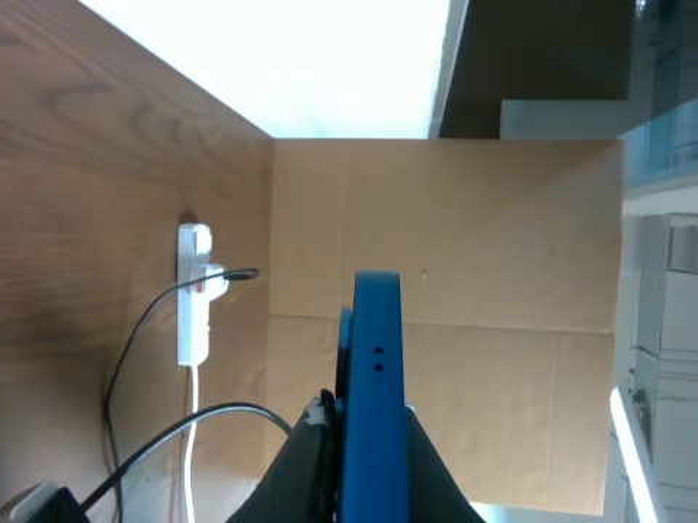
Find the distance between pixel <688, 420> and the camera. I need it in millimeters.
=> 2940 mm, roughly.
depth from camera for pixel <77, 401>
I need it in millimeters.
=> Somewhere near 488 mm.
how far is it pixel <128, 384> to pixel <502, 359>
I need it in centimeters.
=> Around 74 cm.
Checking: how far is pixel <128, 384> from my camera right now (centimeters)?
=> It's about 58 cm away.
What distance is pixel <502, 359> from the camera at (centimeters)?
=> That's 101 cm.
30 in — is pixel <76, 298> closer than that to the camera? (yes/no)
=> Yes
